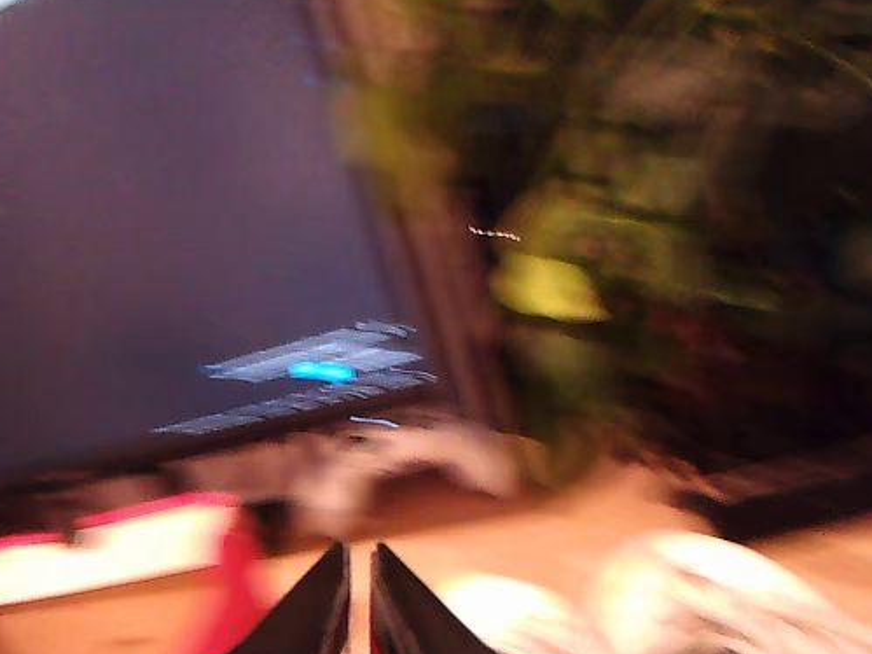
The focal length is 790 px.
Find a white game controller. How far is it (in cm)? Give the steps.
Position in the image: (332, 492)
Edges: (291, 497), (505, 444)
Apparent size = sqrt((505 - 291)**2 + (497 - 444)**2) = 220 px
True size ~ 16.6 cm
Distance from the camera = focal length * true size / apparent size = 790 * 16.6 / 220 = 59.6 cm
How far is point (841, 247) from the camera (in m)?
0.382
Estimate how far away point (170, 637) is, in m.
0.499
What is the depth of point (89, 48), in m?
0.458
